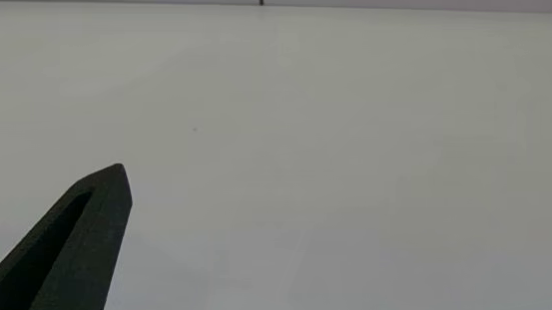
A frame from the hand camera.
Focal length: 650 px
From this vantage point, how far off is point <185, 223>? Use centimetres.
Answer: roughly 44.2 centimetres
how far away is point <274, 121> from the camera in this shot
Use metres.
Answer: roughly 0.540 metres
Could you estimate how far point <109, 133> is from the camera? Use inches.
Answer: roughly 21.0 inches
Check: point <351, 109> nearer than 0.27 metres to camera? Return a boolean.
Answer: false
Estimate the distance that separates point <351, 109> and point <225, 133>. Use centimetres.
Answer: roughly 11.0 centimetres
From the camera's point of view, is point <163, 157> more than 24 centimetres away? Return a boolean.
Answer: true
